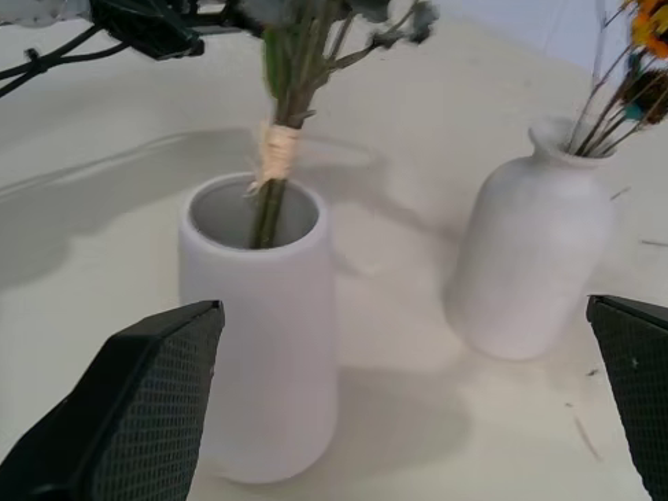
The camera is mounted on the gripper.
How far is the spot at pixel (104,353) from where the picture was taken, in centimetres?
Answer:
Approximately 7 centimetres
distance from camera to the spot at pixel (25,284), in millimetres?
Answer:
Approximately 361 millimetres
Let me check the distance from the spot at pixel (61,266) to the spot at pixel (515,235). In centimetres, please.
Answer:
Approximately 29 centimetres
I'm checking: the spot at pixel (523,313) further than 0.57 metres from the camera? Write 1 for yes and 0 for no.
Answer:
0
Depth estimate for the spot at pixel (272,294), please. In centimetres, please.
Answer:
Approximately 20 centimetres
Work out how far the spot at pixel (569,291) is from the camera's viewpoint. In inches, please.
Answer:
Approximately 12 inches
